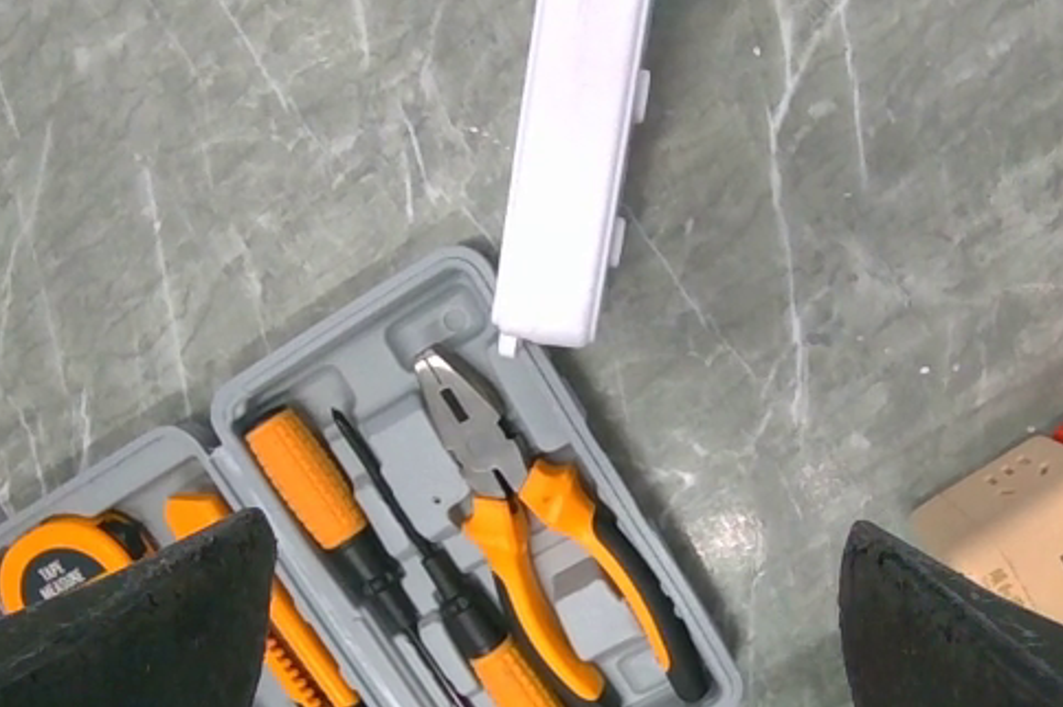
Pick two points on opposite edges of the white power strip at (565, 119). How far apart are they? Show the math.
Real span ≈ 3.0 cm
Endpoints: (522, 113), (631, 129)
Span in pixels = √((631 − 522)² + (129 − 113)²) = 110 px
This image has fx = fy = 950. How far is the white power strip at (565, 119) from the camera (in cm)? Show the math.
Depth = focal length × real span / span in pixels = 950 × 3.0 / 110 = 25.9 cm
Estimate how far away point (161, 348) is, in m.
0.368
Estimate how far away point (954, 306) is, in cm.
33.4
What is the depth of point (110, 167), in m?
0.353
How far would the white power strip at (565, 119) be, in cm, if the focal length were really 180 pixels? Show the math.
Depth = focal length × real span / span in pixels = 180 × 3.0 / 110 = 4.9 cm
